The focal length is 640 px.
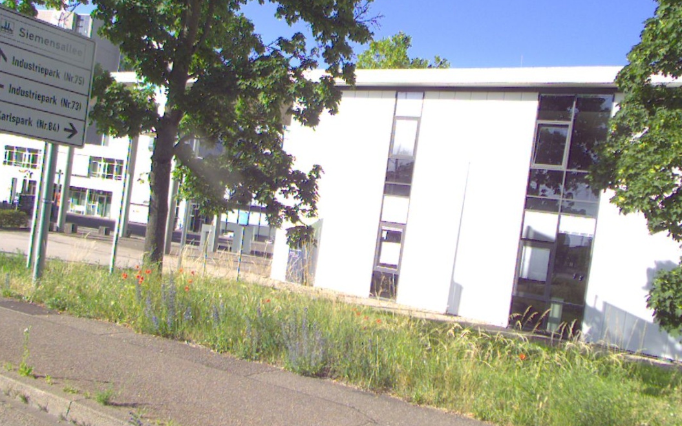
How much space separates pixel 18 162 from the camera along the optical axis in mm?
79037

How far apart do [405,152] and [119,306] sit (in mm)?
16225

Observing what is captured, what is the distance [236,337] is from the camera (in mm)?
7728

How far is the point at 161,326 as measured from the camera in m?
8.18

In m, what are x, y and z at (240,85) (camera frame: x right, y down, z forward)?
(-1.95, -2.38, 12.54)

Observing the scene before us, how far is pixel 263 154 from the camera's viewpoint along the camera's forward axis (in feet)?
54.3

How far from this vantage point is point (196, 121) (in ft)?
48.7

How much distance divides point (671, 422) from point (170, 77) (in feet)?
37.5

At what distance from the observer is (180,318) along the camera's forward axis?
828 cm

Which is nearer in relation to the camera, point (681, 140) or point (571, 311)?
point (681, 140)

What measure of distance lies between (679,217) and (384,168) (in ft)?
53.9

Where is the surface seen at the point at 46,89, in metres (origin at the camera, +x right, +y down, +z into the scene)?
(-4.73, -1.90, 10.47)

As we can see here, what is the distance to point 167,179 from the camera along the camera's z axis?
1350 centimetres

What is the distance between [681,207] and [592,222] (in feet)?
40.9

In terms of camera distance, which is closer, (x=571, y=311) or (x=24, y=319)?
(x=24, y=319)

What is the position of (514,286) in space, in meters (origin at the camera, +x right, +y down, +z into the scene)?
(5.79, 2.34, 21.05)

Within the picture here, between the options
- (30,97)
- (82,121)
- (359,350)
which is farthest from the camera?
(82,121)

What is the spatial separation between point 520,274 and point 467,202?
3022 mm

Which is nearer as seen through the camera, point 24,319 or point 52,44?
point 24,319

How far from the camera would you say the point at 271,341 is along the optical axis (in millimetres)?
7282

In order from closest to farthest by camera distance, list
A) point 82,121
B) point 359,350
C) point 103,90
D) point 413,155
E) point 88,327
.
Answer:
point 359,350
point 88,327
point 82,121
point 103,90
point 413,155

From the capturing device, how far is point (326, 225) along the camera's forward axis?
82.9 feet

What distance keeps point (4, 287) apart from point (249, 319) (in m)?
5.58
